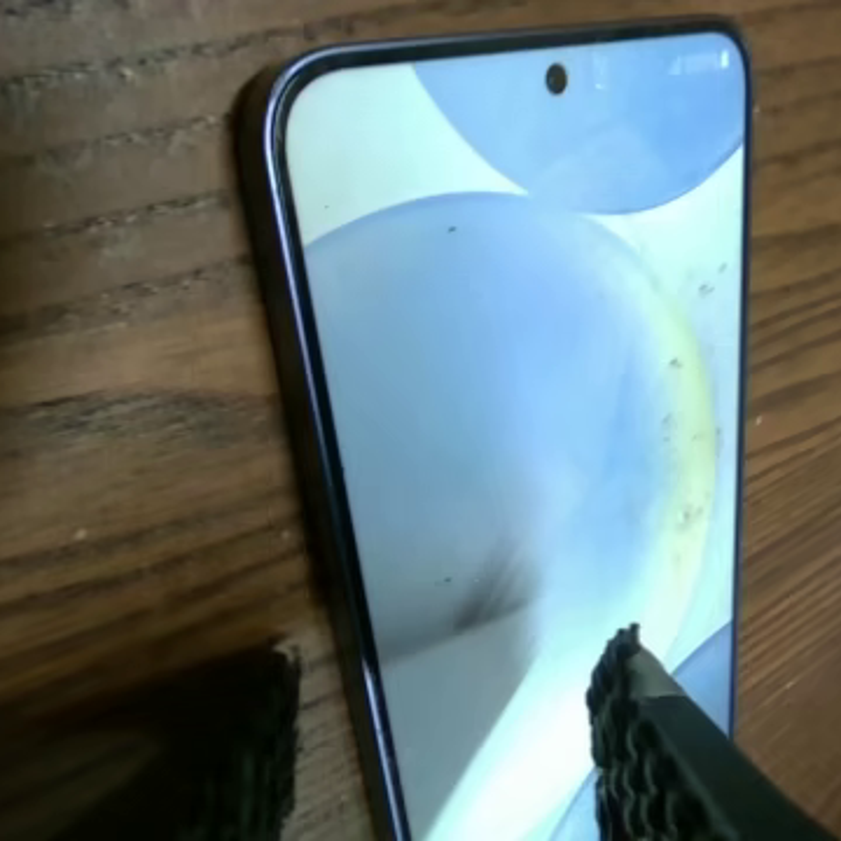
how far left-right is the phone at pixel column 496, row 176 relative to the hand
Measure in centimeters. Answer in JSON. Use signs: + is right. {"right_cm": 1.0}
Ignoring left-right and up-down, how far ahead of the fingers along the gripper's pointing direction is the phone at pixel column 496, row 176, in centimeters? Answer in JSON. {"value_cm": 2.0}
